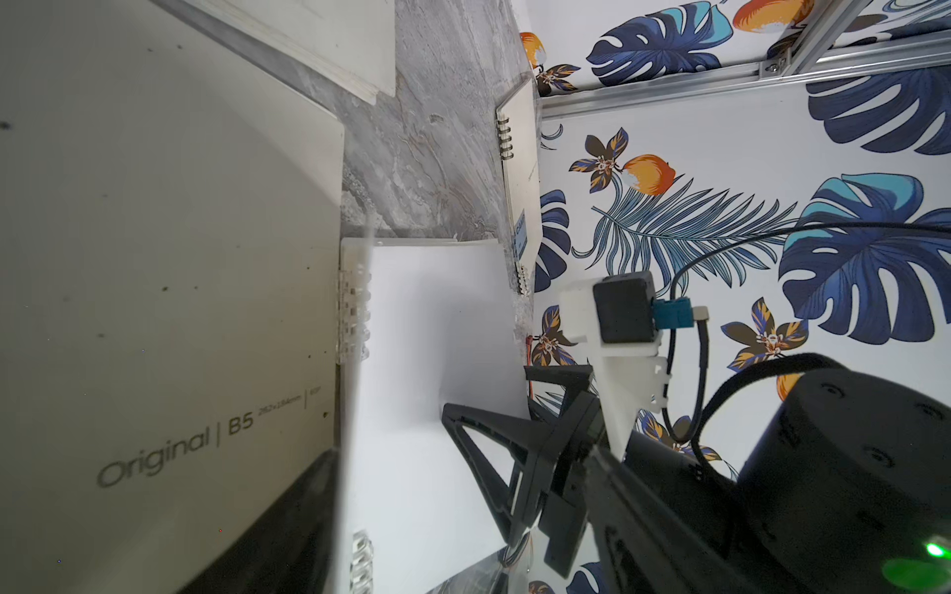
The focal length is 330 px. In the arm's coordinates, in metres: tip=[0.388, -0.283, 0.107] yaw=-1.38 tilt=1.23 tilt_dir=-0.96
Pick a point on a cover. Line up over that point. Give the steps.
Cover: pixel (153, 257)
Going straight down, the gripper lands at: (248, 415)
Offset right in the image ≈ -0.027 m
Offset up in the image ≈ 0.057 m
Image right, in the arm's axes = (cos(yaw), sin(yaw)) = (cos(-1.38), sin(-1.38)) = (0.190, -0.982)
Image up, in the arm's axes = (-sin(yaw), cos(yaw)) = (0.982, 0.190)
Move = offset right × image right + offset up × image up = -0.027 × (0.190, -0.982) + 0.057 × (0.982, 0.190) = (0.051, 0.037) m
Target = tip + move = (0.388, -0.283) + (0.051, 0.037) = (0.439, -0.246) m
Distance to move = √(0.051² + 0.037²) = 0.063 m
Already lined up (within 0.02 m)? 0.063 ≥ 0.02, so no
